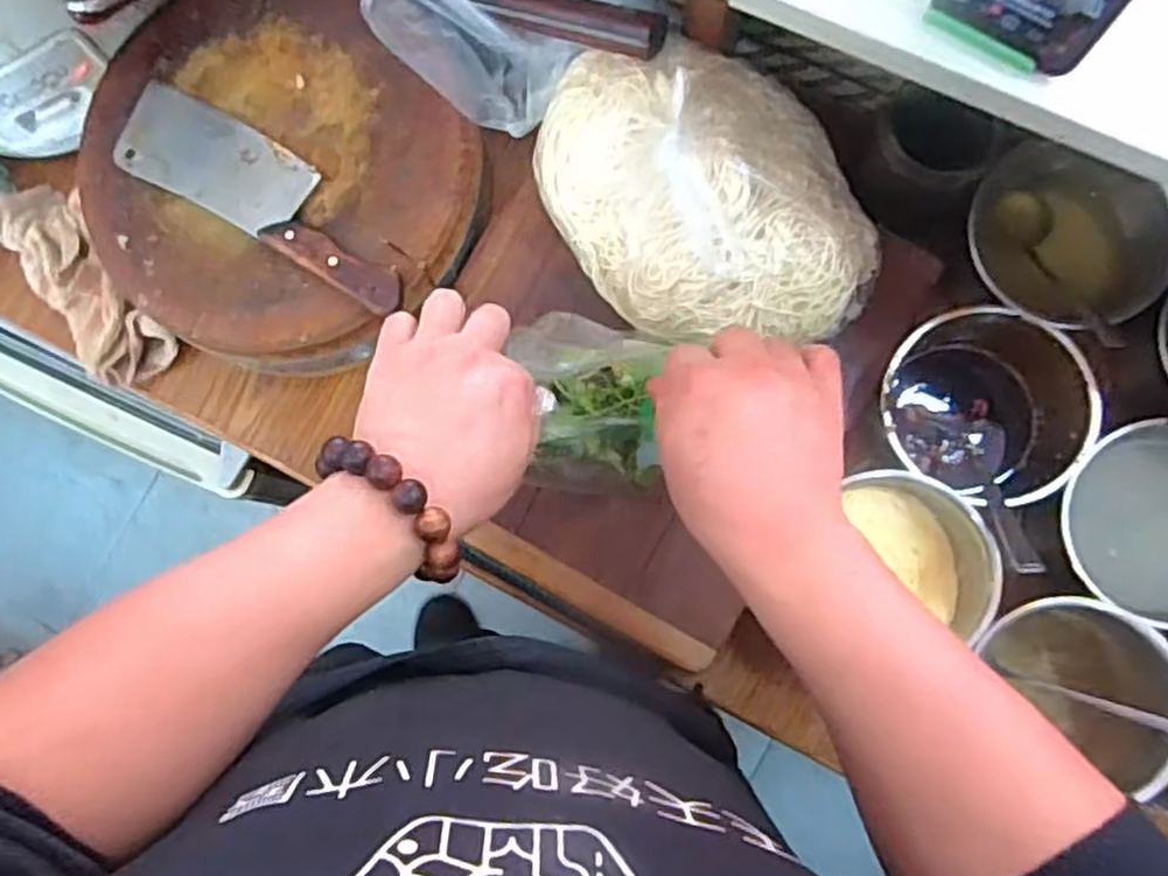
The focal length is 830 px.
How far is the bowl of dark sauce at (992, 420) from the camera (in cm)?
59.7
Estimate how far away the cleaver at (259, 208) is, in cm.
61.4
